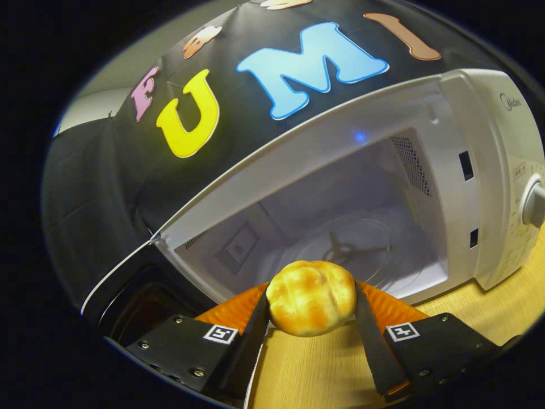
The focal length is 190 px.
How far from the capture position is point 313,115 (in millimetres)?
399

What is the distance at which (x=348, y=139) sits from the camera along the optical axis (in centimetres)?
9.8

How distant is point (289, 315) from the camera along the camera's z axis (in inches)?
3.95

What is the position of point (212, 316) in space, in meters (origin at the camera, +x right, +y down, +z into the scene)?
(-0.040, 0.072, 0.086)

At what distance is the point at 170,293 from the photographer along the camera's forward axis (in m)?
0.718

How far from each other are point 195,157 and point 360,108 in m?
0.579

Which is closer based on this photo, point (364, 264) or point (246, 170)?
point (246, 170)

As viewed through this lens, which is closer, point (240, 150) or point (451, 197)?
point (451, 197)

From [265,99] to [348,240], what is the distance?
0.439m

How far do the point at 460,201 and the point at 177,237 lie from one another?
256 mm

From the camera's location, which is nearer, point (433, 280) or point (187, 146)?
point (433, 280)

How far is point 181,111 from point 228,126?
23.8 centimetres

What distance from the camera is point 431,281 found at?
0.117 metres

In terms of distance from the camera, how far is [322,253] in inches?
11.30

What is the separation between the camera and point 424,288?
117mm

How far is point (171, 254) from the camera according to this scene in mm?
187

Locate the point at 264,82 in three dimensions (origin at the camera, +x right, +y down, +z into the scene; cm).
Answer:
(-4.4, -37.3, 39.9)
